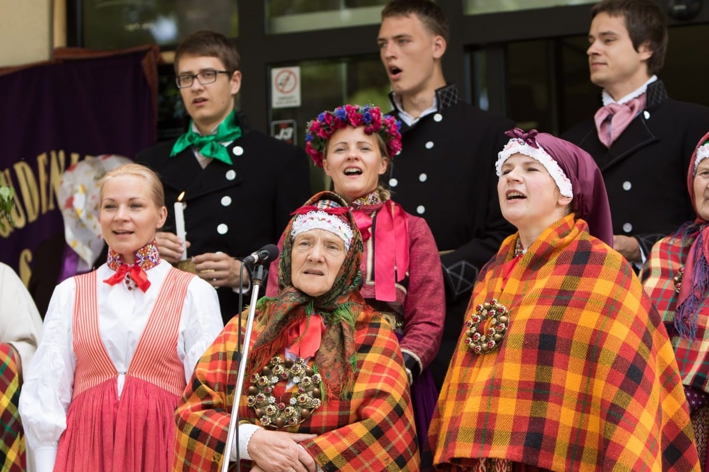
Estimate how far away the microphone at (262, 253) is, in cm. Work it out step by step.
Edge pixels: (244, 264), (277, 246)
Real span across the view: about 12.1 cm
Span in pixels = sqrt((277 - 244)^2 + (264 - 246)^2) = 38 px
Focal length: about 1880 px
Distance from the camera = focal length * real span / span in pixels = 1880 * 12.1 / 38 = 598.6 cm
